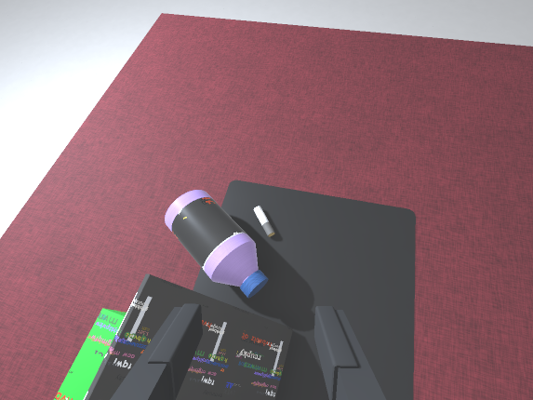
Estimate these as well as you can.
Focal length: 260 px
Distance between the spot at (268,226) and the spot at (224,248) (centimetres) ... 8
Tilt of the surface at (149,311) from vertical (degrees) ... 48
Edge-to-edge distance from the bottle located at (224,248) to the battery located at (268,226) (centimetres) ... 3
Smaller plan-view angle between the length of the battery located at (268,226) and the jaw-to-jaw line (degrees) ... 63
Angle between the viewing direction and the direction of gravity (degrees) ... 29
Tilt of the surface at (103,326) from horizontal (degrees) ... 0
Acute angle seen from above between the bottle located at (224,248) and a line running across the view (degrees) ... 47
